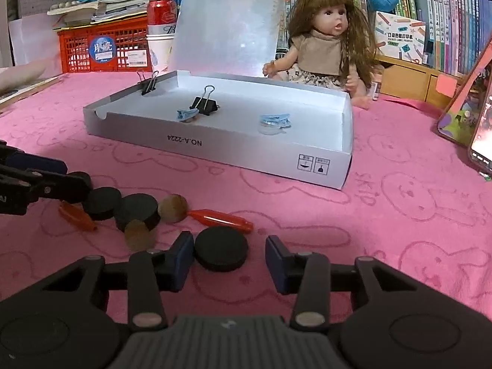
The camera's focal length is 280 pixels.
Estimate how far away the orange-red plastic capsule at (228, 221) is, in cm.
19.5
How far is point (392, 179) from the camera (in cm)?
24.9
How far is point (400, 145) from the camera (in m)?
0.32
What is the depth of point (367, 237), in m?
0.18
